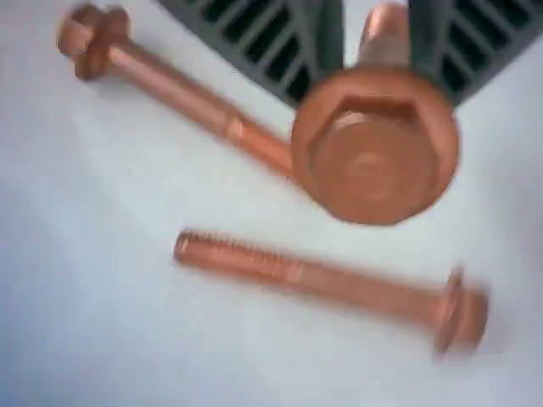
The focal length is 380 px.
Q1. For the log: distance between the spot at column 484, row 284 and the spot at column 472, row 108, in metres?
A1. ~0.099 metres

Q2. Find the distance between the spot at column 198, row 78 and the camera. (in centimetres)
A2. ~20.5 centimetres

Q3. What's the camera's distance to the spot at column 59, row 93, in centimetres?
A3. ~21.7 centimetres

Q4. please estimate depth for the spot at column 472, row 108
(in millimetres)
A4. ~192 millimetres

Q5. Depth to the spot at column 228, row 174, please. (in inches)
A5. ~8.6 inches

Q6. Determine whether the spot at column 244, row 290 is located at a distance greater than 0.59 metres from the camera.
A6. no

